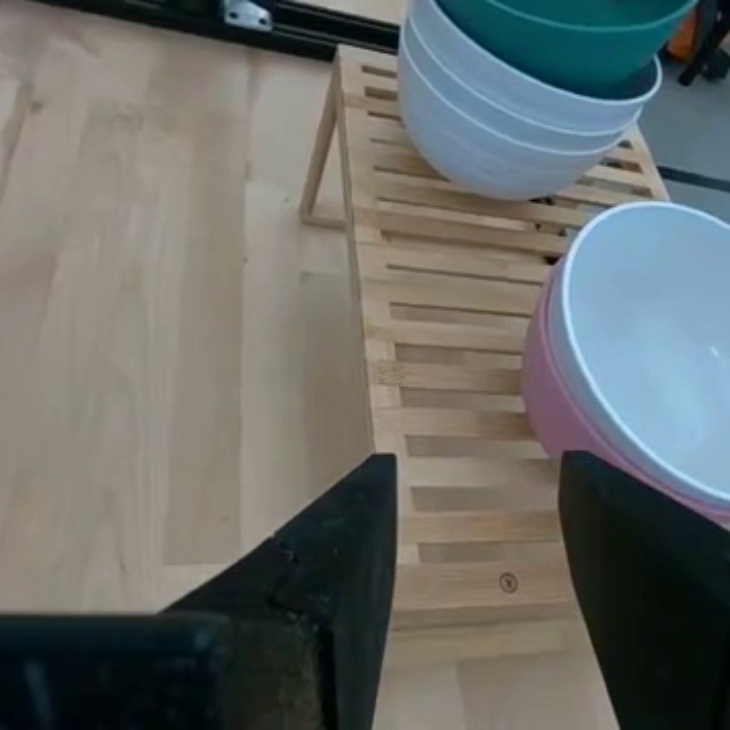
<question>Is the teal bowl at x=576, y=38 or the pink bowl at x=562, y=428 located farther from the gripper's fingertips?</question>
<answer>the teal bowl</answer>
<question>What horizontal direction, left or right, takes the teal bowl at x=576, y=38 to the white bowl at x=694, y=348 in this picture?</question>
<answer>right</answer>
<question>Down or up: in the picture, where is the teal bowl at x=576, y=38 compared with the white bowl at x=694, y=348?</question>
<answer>up</answer>
